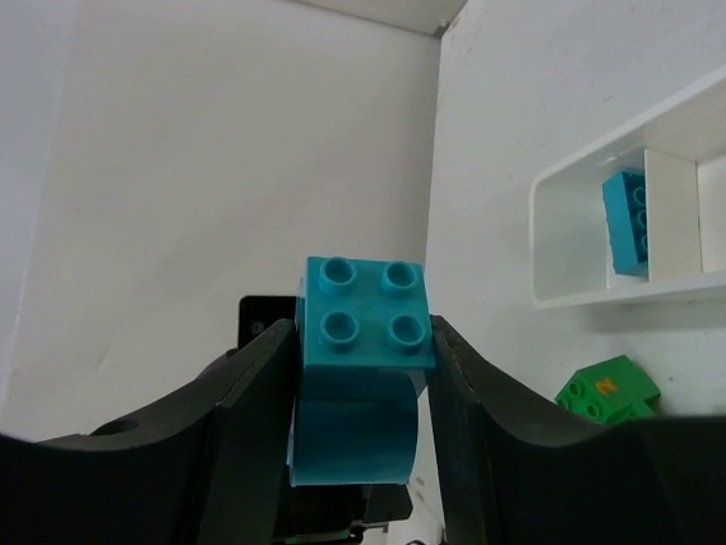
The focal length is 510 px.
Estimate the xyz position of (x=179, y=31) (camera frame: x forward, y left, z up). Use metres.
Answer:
(0.752, 0.275, 0.362)

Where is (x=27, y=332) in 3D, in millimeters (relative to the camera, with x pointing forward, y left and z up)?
(681, 447, -80)

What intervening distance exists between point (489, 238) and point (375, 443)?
17.93 inches

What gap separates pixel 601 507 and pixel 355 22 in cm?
89.3

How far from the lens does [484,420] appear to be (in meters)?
0.076

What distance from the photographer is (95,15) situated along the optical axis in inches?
28.54

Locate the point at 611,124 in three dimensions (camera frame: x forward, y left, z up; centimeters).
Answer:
(37.3, -19.0, 11.3)

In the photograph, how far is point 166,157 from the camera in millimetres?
738

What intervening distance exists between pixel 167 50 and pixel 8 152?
0.276 meters

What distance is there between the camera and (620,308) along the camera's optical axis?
0.347 meters

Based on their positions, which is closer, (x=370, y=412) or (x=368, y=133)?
(x=370, y=412)

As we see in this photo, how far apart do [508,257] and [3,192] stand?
2.348 ft

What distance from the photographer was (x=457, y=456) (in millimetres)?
97

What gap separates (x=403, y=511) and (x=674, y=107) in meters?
0.233

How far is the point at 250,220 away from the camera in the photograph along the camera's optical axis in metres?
0.762

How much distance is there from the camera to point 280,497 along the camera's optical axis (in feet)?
0.755

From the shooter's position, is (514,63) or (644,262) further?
(514,63)

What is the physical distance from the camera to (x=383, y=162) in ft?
2.686

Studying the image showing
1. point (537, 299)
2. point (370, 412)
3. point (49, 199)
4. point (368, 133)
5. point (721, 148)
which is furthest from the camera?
point (368, 133)

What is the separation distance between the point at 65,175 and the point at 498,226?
0.588 metres

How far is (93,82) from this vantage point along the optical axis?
719mm

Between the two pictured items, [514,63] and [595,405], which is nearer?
[595,405]

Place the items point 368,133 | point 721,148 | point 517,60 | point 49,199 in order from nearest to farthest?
1. point 721,148
2. point 517,60
3. point 49,199
4. point 368,133
